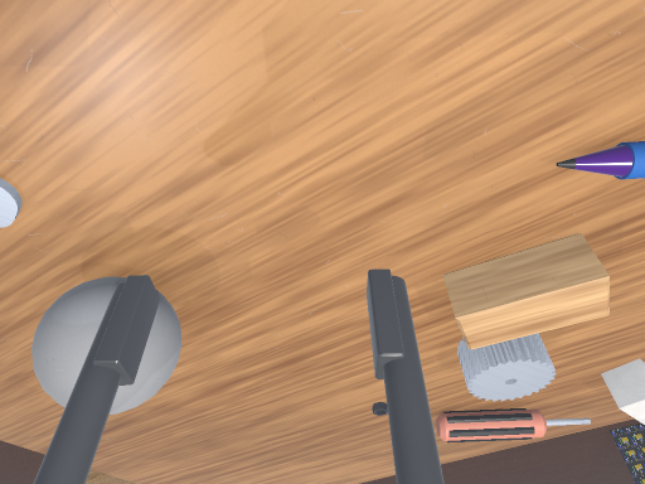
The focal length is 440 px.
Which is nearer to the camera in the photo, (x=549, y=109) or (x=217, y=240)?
(x=549, y=109)

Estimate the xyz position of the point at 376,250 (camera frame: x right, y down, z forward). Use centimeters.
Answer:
(2.3, 0.4, 19.1)

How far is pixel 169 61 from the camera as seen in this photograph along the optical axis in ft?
0.430

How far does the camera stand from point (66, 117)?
0.143m

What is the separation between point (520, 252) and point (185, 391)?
0.699 feet

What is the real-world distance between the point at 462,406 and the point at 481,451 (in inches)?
3.65

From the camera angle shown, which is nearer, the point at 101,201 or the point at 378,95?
the point at 378,95

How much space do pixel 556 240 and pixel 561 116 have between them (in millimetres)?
62

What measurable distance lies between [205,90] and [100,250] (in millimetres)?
92

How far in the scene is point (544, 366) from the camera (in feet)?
0.718

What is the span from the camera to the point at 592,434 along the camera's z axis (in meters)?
2.170

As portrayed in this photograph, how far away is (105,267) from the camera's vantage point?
0.636 ft

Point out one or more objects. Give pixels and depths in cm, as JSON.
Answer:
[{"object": "screwdriver", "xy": [496, 425], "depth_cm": 29.2}, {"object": "gear", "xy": [507, 368], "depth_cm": 22.0}, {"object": "nut", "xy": [379, 409], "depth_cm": 28.9}, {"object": "block", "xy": [529, 291], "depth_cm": 17.7}, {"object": "ball", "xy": [76, 335], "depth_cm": 15.9}]

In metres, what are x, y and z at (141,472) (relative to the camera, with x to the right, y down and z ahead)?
(-0.155, 0.198, 0.374)

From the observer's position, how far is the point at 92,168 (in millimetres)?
157

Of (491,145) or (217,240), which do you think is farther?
(217,240)

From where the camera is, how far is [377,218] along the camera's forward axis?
0.178 meters

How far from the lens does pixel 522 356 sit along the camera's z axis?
0.713ft
